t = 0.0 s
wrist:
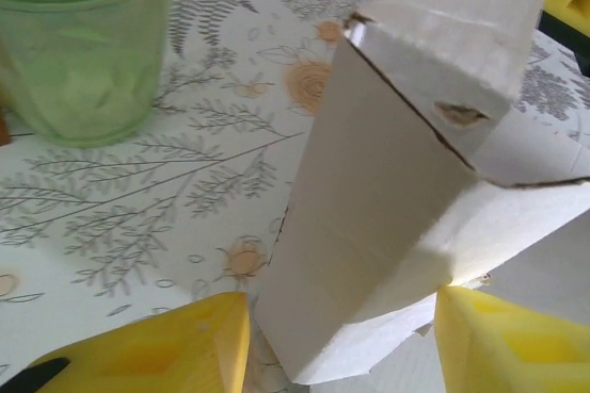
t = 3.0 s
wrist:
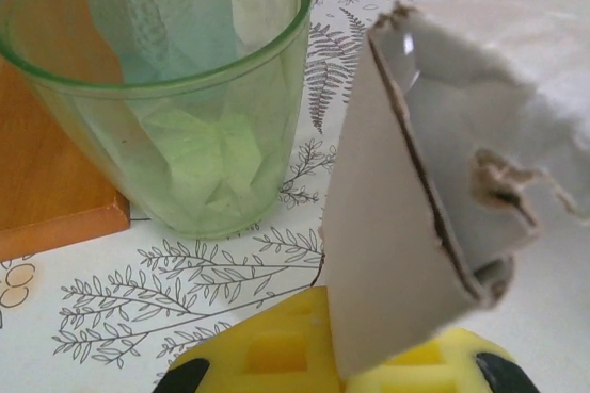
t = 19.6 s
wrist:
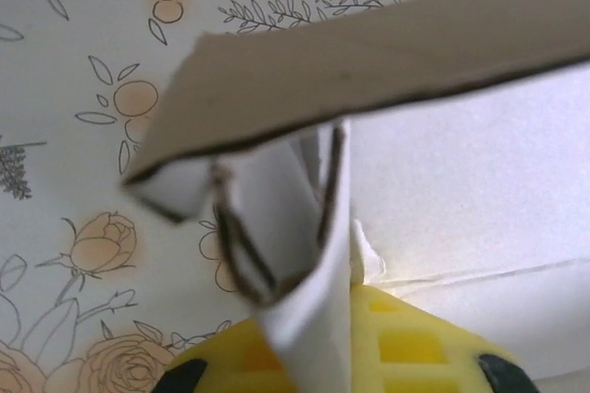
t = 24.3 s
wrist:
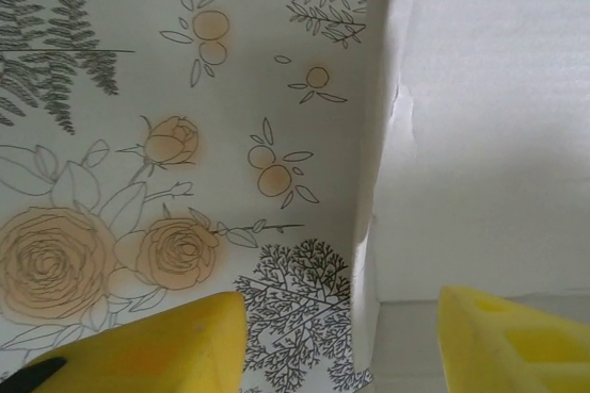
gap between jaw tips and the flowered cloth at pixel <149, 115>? ~99 mm
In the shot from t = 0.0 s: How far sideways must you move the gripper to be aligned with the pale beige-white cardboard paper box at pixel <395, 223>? 9 mm right
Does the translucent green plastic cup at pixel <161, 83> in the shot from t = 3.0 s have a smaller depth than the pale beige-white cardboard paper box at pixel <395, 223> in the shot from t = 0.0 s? no
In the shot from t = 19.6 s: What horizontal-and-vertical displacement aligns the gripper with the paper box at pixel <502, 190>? 50 mm right; 6 mm up
